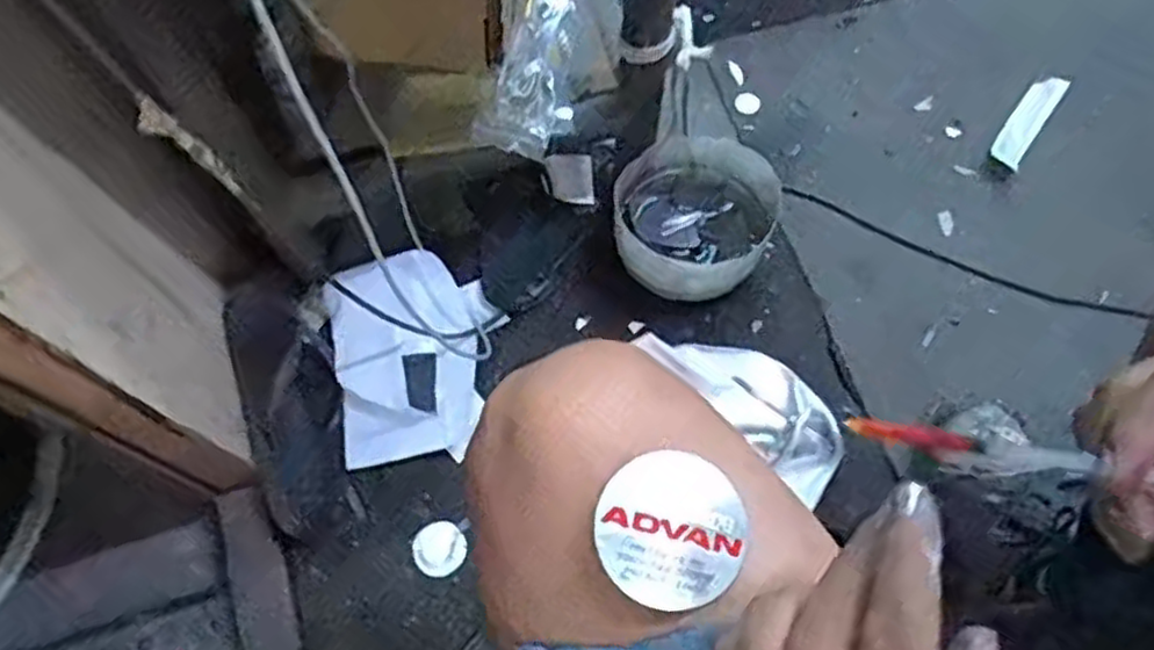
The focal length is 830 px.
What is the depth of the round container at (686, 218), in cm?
83.6
